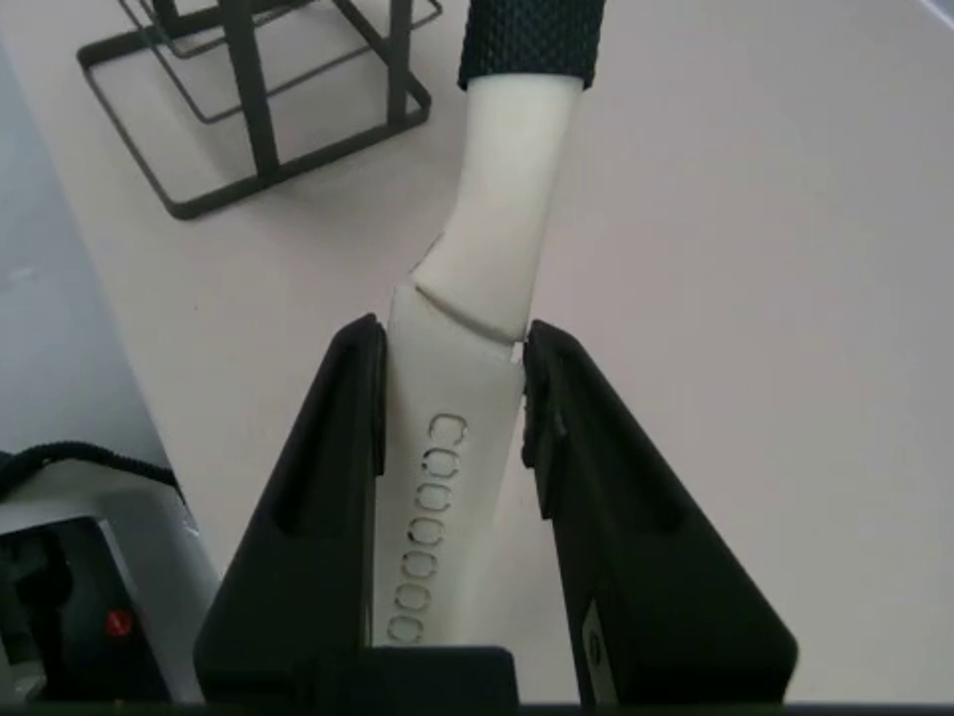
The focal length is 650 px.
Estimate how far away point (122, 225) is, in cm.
28.9
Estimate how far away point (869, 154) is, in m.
0.354
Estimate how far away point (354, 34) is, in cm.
35.4
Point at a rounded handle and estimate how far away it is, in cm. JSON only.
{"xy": [529, 36], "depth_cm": 9.4}
